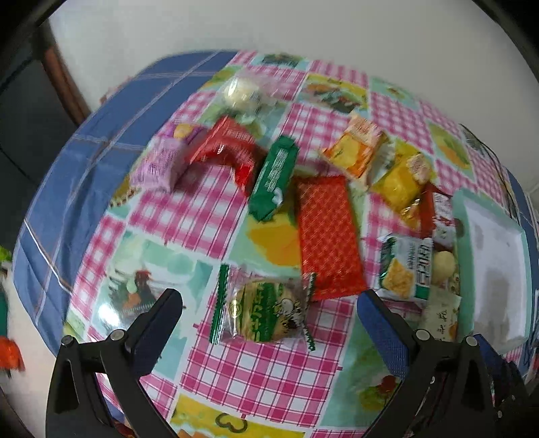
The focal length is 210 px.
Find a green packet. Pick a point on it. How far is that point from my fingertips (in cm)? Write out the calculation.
Where the fingertips would meet: pixel (268, 285), depth: about 13.1 cm
Green packet: pixel (266, 198), depth: about 15.9 cm
Forward = object depth - fingertip depth = 15.9 - 13.1 = 2.8 cm
Right of the fingertips: about -0.2 cm
Down from the fingertips: about -6.0 cm
Straight-line distance = sqrt(forward^2 + right^2 + down^2) = sqrt(2.8^2 + (-0.2)^2 + (-6.0)^2) = 6.6 cm
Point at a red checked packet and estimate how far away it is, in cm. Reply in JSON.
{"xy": [328, 238], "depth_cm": 17.8}
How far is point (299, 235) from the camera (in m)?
0.180
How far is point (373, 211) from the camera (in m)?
0.202
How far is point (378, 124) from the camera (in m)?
0.254
